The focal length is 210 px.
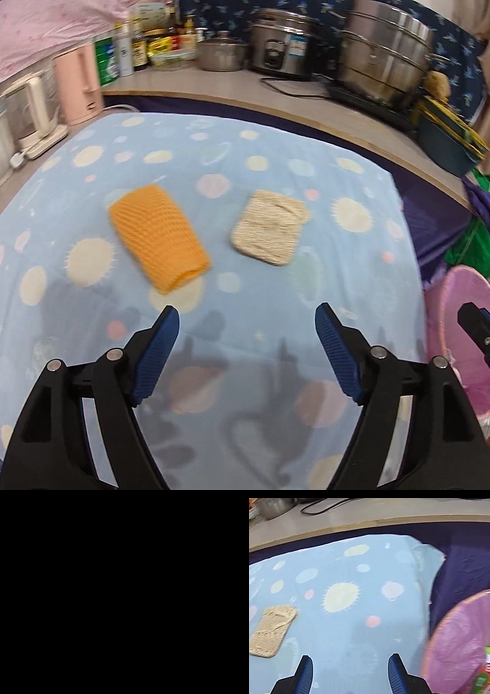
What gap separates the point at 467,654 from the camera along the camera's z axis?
23.4 cm

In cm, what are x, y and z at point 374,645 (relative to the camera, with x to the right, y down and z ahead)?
(0.7, 6.1, 25.2)

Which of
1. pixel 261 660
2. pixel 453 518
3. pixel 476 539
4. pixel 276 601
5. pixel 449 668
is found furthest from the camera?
pixel 476 539

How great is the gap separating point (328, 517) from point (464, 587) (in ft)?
1.547

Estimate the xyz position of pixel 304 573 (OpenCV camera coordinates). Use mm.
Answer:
(-131, -46, 403)

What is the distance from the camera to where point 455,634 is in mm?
219

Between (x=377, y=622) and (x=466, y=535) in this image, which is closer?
(x=377, y=622)

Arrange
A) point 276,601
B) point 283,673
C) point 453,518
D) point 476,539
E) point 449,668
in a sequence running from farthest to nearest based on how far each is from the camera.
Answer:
1. point 476,539
2. point 453,518
3. point 276,601
4. point 283,673
5. point 449,668

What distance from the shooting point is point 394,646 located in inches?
9.67

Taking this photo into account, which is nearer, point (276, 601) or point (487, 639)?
point (487, 639)

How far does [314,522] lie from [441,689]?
1.756ft

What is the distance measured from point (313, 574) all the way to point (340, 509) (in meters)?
0.295

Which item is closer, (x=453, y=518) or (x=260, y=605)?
(x=260, y=605)

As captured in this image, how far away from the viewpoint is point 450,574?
1.988 feet

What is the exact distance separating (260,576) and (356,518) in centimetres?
27.6

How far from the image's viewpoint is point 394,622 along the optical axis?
27.3 centimetres

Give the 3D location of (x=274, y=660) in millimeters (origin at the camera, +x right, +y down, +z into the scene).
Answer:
(-134, 91, 261)

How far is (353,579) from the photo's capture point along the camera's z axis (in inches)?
13.84

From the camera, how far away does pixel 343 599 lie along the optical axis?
32.2 centimetres

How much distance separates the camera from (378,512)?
1.608 feet

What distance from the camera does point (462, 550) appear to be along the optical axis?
549mm

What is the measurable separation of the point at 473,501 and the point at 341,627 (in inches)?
17.88

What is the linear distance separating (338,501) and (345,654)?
58.5cm
